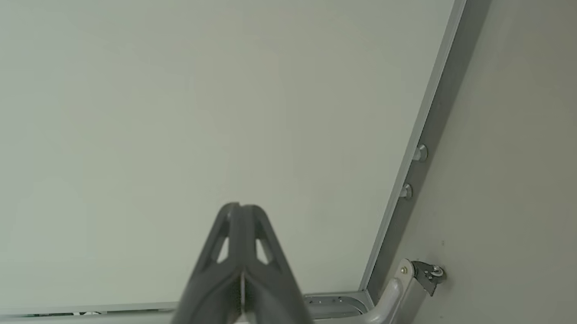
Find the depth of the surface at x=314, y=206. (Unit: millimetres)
Maybe 822 millimetres.

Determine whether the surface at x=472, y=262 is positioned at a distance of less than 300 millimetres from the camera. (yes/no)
no

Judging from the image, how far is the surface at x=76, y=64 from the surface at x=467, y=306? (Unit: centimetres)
About 80.8 centimetres, straight-line.

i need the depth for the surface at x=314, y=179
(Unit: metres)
It's roughly 0.785 metres from the lens.

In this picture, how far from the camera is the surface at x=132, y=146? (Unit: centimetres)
64.7 centimetres from the camera.

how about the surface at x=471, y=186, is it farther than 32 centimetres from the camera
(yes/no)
yes

